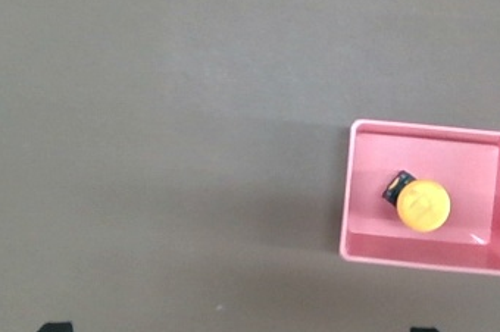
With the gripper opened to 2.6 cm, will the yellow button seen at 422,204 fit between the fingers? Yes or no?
no

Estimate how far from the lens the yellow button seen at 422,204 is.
41.5 cm

